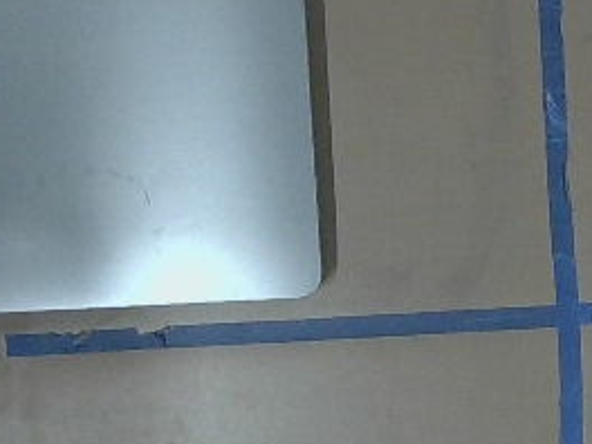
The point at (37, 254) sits 475 millimeters from the camera.
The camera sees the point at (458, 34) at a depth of 439 millimeters.
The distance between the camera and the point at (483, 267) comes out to 448 millimeters.
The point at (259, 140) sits 453 millimeters from the camera.
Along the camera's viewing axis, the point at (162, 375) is 477 millimeters out.
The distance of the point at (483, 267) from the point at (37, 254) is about 195 millimeters.
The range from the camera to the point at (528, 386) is 450 millimeters.
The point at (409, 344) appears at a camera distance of 457 millimeters.
